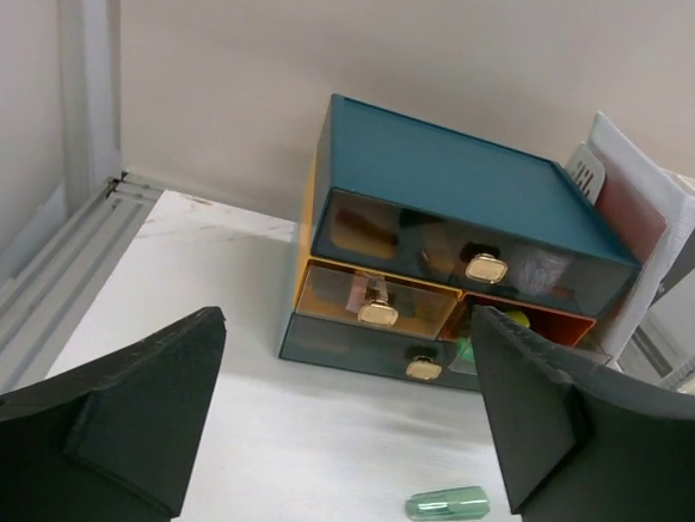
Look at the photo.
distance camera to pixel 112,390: 8.6 cm
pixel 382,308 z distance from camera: 45.5 cm
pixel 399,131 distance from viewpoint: 54.2 cm
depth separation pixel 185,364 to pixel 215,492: 28.2 cm
